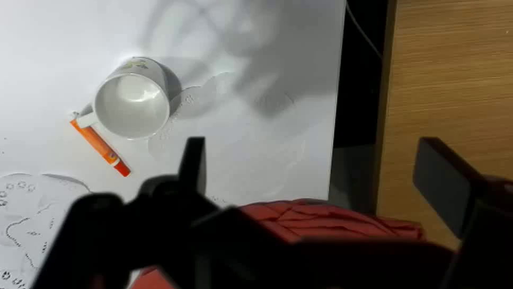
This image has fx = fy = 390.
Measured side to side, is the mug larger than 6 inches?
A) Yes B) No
B
